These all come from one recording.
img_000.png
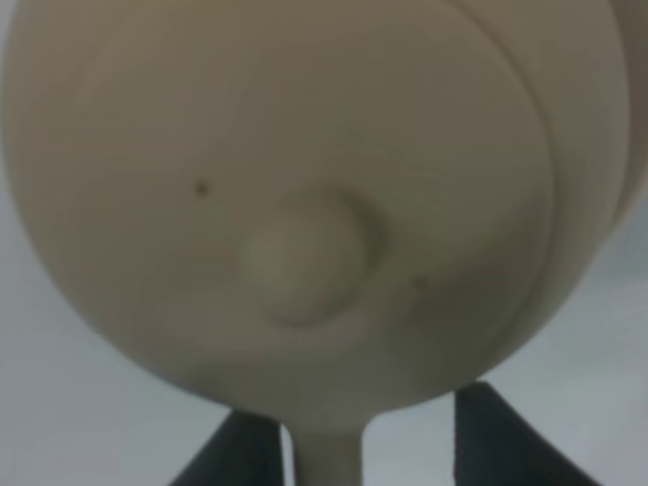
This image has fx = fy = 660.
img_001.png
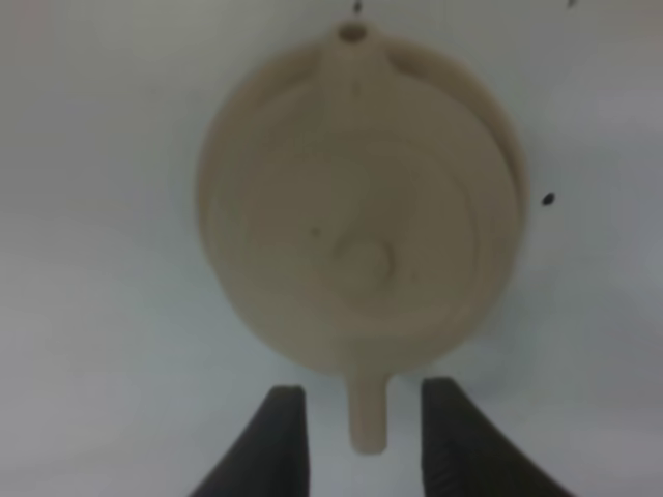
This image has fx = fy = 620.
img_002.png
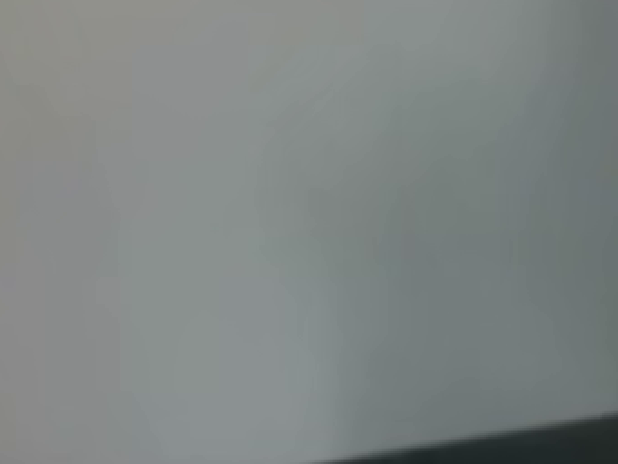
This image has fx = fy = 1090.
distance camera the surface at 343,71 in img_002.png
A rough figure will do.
33 centimeters
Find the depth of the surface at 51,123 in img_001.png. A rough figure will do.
21 centimeters
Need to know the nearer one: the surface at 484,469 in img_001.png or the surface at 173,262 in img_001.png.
the surface at 484,469 in img_001.png
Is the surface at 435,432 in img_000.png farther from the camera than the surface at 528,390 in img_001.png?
no
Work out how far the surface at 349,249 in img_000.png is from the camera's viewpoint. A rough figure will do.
9 centimeters
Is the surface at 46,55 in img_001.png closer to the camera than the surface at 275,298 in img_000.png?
no
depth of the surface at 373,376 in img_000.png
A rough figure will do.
10 centimeters
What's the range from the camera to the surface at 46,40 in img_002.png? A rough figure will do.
33 centimeters
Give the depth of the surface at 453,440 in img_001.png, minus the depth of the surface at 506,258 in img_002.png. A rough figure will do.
-23 centimeters
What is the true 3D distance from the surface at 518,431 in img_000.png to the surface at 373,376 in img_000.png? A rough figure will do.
2 centimeters
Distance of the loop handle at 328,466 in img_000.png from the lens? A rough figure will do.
10 centimeters
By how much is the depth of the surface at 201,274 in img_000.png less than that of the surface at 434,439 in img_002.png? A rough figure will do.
23 centimeters
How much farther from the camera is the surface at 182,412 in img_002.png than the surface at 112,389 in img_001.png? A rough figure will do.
10 centimeters
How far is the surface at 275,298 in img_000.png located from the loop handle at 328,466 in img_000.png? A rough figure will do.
3 centimeters
